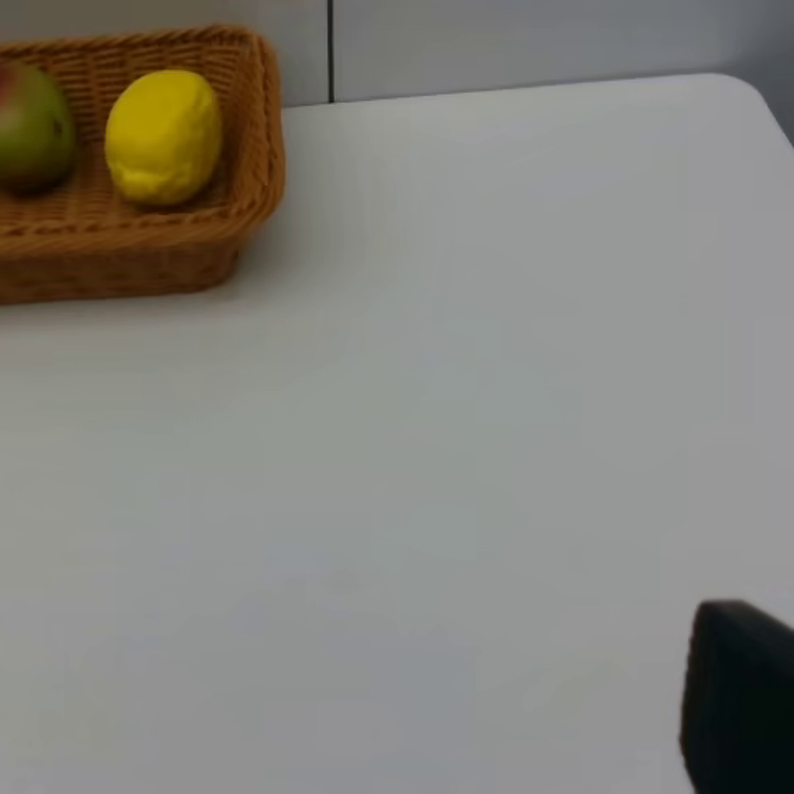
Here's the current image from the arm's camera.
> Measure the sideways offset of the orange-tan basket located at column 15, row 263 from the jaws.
Looks like 13.0 cm to the left.
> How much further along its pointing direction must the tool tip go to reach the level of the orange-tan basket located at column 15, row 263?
Roughly 40.4 cm.
